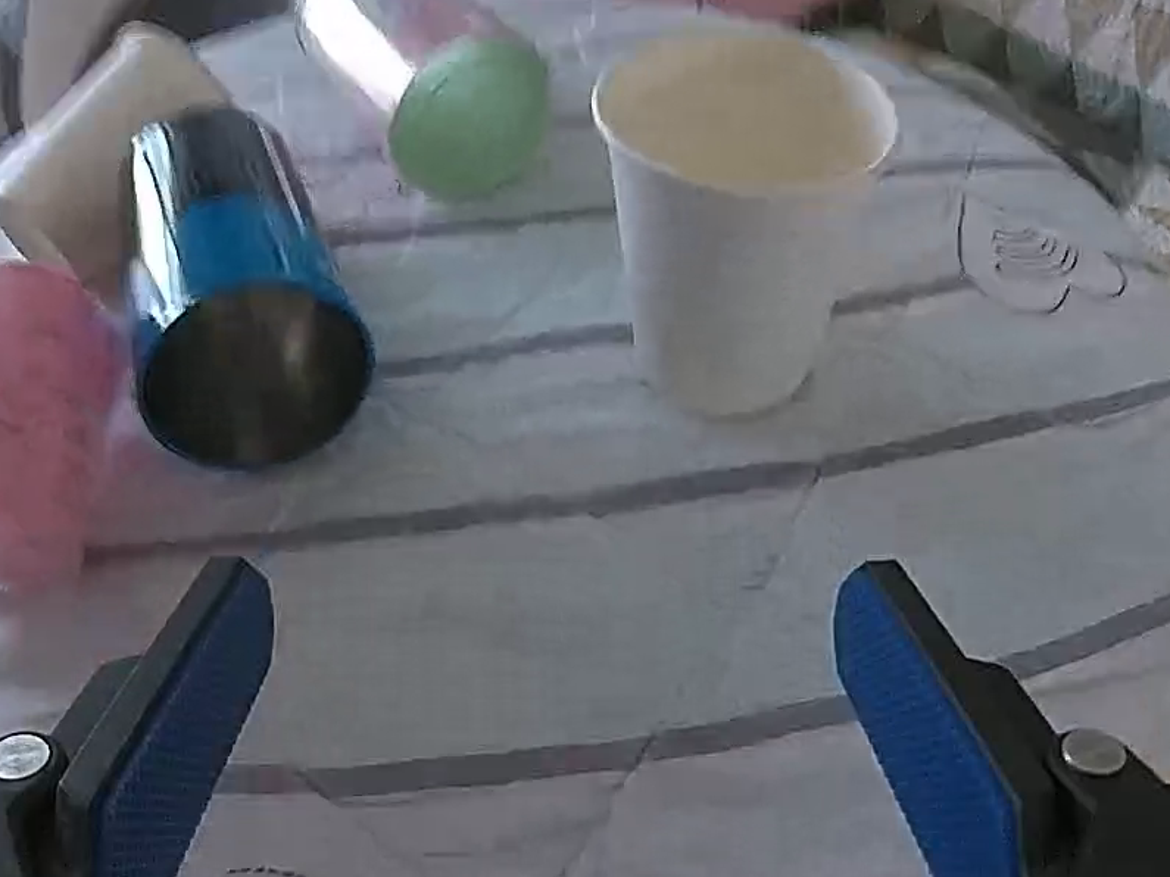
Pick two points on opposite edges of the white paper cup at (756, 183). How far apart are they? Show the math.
True size ≈ 9.8 cm
Endpoints: (730, 32), (794, 391)
Size in pixels = sqrt((794 - 730)^2 + (391 - 32)^2) = 365 px
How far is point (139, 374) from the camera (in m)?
0.213
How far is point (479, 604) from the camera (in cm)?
20.8
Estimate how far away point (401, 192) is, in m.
0.339
